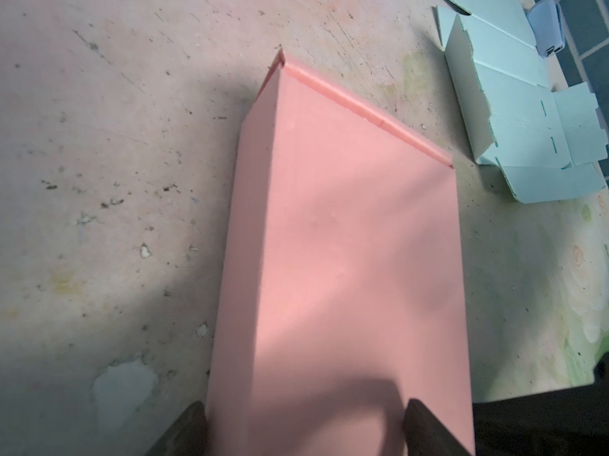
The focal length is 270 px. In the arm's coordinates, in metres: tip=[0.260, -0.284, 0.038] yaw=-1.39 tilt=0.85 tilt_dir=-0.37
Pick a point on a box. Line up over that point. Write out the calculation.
Box: pixel (346, 263)
Spot straight below the gripper: (300, 414)
Offset right in the image ≈ 0.010 m
Offset up in the image ≈ 0.047 m
Image right, in the arm's axes = (cos(yaw), sin(yaw)) = (cos(-1.39), sin(-1.39)) = (0.180, -0.984)
Image up, in the arm's axes = (-sin(yaw), cos(yaw)) = (0.984, 0.180)
Move = offset right × image right + offset up × image up = 0.010 × (0.180, -0.984) + 0.047 × (0.984, 0.180) = (0.048, -0.001) m
Goal = tip + move = (0.260, -0.284) + (0.048, -0.001) = (0.308, -0.285) m
Length of the move = √(0.048² + (-0.001)²) = 0.048 m
Lined up already (within 0.02 m)? 0.048 ≥ 0.02, so no
